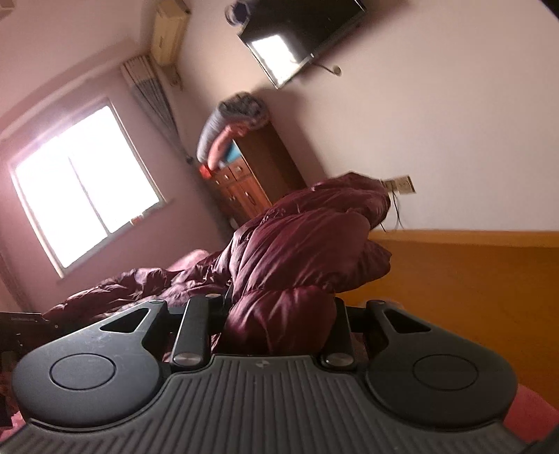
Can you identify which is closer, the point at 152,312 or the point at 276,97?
the point at 152,312

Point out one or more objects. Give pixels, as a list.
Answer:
- orange wooden footboard [472,272]

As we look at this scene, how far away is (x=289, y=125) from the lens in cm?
153.1

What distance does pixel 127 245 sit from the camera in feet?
6.781

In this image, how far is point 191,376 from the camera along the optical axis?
0.051m

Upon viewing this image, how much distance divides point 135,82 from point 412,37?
248.1cm

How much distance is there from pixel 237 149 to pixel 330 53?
2.665 feet

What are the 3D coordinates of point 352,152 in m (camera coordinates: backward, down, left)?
(-1.319, -0.420, -0.405)

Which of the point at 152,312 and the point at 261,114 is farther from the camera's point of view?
the point at 261,114

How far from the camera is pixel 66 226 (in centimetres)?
182.3

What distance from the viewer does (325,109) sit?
1.268 meters

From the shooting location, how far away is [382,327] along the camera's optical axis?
70 millimetres

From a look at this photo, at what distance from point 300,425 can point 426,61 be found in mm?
1149

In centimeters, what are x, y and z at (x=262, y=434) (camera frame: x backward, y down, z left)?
(-3.6, 3.8, 0.3)

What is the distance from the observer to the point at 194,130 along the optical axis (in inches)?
91.31

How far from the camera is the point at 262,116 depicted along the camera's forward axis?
57.92 inches

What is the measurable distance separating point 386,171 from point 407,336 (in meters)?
1.324

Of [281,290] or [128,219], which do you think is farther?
[128,219]
